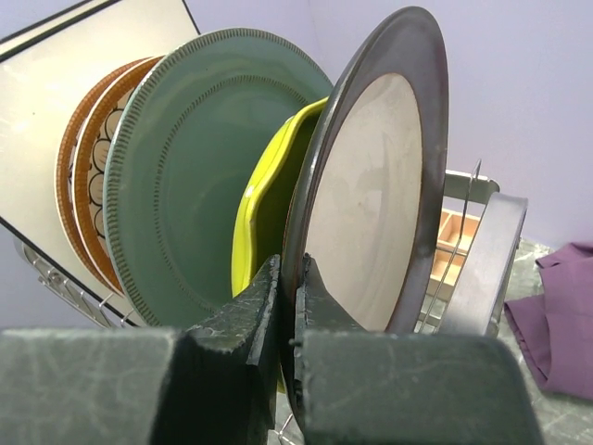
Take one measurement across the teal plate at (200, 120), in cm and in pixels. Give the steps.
True size ≈ 17.8 cm
Opposite edges: (131, 301), (260, 30)
Size in the image = sqrt((260 - 131)^2 + (301 - 30)^2) = 300 px
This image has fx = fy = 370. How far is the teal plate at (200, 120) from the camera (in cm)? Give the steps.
Depth = focal length * true size / size in the image = 370 * 17.8 / 300 = 22.0 cm
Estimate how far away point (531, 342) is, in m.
0.526
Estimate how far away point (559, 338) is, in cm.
50.0
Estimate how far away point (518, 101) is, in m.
0.535
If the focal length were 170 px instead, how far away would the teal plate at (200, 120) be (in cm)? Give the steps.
Depth = focal length * true size / size in the image = 170 * 17.8 / 300 = 10.1 cm
